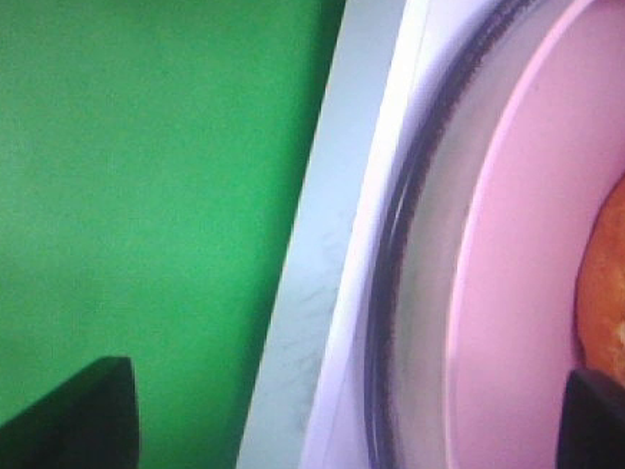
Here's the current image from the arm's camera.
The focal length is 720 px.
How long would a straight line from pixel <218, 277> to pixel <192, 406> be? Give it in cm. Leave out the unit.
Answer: 3.8
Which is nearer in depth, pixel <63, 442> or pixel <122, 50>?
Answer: pixel <63, 442>
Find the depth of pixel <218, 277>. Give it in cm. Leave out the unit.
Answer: 21.1
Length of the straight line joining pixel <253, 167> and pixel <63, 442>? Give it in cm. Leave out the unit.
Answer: 12.2
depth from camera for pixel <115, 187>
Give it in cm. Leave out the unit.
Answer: 19.1
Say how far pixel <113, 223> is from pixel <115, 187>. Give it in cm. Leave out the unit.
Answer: 0.9
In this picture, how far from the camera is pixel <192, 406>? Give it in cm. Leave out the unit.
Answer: 21.1
